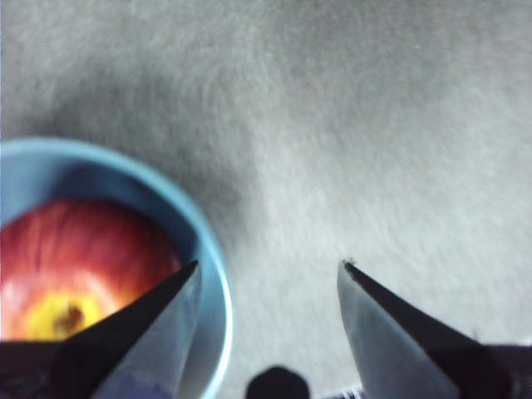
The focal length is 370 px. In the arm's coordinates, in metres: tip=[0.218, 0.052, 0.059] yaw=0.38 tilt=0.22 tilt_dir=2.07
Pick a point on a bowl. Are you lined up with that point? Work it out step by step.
Bowl: pixel (211, 274)
Spot straight below the gripper: (275, 233)
Offset right in the image ≈ -0.025 m
Offset up in the image ≈ -0.009 m
Image right, in the arm's axes = (cos(yaw), sin(yaw)) = (cos(0.38), sin(0.38)) = (0.929, 0.371)
Image up, in the arm's axes = (-sin(yaw), cos(yaw)) = (-0.371, 0.929)
Move = offset right × image right + offset up × image up = -0.025 × (0.929, 0.371) + (-0.009) × (-0.371, 0.929) = (-0.020, -0.018) m
Target = tip + move = (0.218, 0.052) + (-0.020, -0.018) = (0.198, 0.034) m
Length of the move = √((-0.020)² + (-0.018)²) = 0.027 m
Lined up (within 0.02 m)? 0.027 ≥ 0.02, so no
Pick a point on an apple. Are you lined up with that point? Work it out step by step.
Apple: pixel (76, 265)
Spot straight below the gripper: (275, 233)
Offset right in the image ≈ -0.064 m
Offset up in the image ≈ 0.005 m, after correcting for the viewing angle (in raw pixels, the point is below the landing spot)
Image right, in the arm's axes = (cos(yaw), sin(yaw)) = (cos(0.38), sin(0.38)) = (0.929, 0.371)
Image up, in the arm's axes = (-sin(yaw), cos(yaw)) = (-0.371, 0.929)
Move = offset right × image right + offset up × image up = -0.064 × (0.929, 0.371) + 0.005 × (-0.371, 0.929) = (-0.061, -0.019) m
Target = tip + move = (0.218, 0.052) + (-0.061, -0.019) = (0.157, 0.033) m
Length of the move = √((-0.061)² + (-0.019)²) = 0.064 m
Lined up (within 0.02 m)? 0.064 ≥ 0.02, so no
